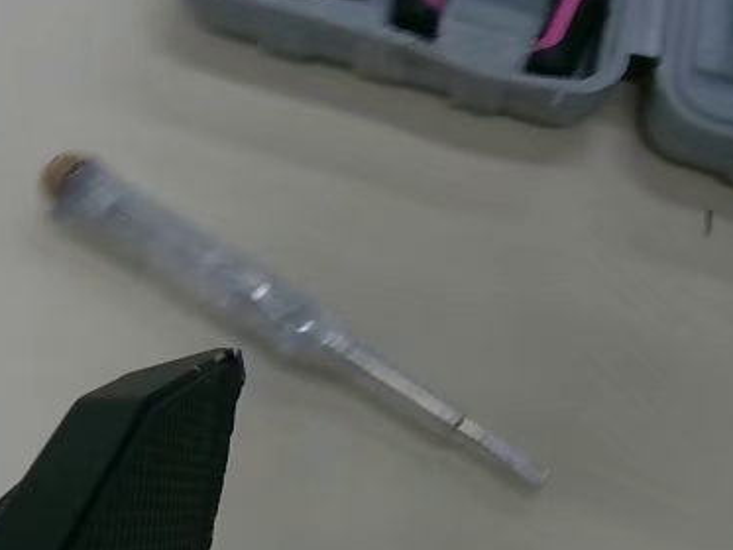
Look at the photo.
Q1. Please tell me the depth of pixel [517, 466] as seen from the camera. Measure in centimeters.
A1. Close to 16 cm.

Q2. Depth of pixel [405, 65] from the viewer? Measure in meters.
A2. The depth is 0.20 m.

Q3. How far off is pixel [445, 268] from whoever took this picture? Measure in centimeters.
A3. Its depth is about 19 cm.

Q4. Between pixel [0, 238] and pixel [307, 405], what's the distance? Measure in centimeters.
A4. It comes to 8 cm.

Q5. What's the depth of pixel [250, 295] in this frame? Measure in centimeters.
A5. 18 cm, roughly.

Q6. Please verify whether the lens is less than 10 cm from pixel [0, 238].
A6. No

